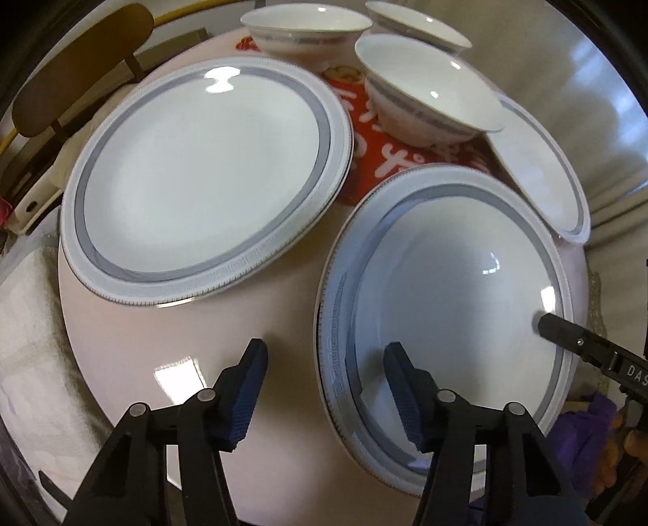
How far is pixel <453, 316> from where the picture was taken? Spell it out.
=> thirteen centimetres
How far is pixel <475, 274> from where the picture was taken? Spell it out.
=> fourteen centimetres
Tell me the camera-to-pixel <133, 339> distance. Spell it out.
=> thirteen centimetres
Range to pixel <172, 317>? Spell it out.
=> thirteen centimetres
